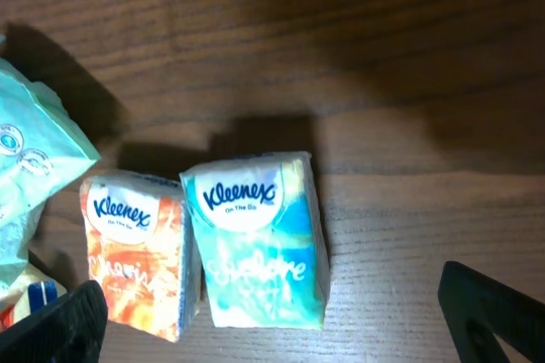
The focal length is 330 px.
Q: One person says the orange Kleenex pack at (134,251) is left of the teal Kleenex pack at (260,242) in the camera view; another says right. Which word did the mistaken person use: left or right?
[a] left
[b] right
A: b
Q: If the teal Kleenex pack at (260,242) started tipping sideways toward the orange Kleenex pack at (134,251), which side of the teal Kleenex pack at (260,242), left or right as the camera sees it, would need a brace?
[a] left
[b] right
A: a
